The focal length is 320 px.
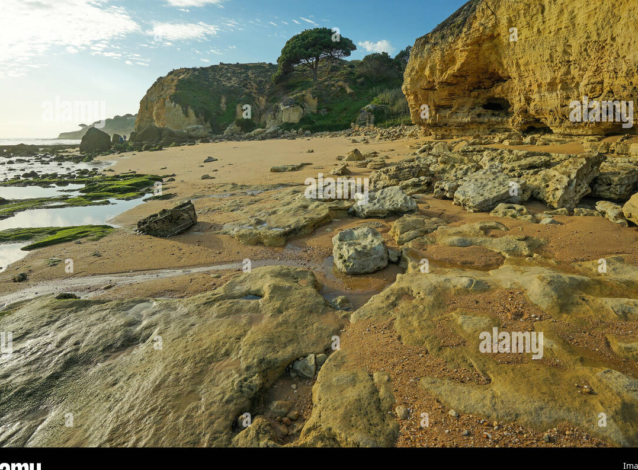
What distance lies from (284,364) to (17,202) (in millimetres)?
18963

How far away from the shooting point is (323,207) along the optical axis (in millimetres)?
9737

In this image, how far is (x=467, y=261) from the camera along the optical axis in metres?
5.98

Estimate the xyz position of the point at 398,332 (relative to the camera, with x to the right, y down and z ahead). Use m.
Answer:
(1.06, 1.27, 4.27)

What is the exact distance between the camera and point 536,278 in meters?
4.63

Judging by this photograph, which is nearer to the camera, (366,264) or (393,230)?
(366,264)

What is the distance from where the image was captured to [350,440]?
2913 millimetres

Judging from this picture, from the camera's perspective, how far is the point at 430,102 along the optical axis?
20786 mm

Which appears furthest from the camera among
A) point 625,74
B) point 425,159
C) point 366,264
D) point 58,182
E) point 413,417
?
point 58,182

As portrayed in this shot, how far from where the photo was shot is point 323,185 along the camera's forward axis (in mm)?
12166

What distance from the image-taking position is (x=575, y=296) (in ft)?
13.9

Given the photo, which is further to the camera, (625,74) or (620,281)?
(625,74)

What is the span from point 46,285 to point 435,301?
796 centimetres

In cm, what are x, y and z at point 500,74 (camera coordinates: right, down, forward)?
(973, -854, 1612)

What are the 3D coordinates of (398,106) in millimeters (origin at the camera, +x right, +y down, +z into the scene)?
(10449, -16751, 40442)

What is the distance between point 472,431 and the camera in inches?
110

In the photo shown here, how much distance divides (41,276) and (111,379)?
5324 millimetres

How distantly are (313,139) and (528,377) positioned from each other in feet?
114

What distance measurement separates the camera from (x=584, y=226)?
660 centimetres

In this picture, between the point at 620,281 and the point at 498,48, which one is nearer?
the point at 620,281

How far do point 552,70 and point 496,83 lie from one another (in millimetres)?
4863

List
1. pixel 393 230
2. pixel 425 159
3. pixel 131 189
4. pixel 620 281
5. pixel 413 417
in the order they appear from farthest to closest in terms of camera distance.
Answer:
pixel 131 189 > pixel 425 159 > pixel 393 230 > pixel 620 281 > pixel 413 417

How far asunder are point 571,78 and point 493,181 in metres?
7.56
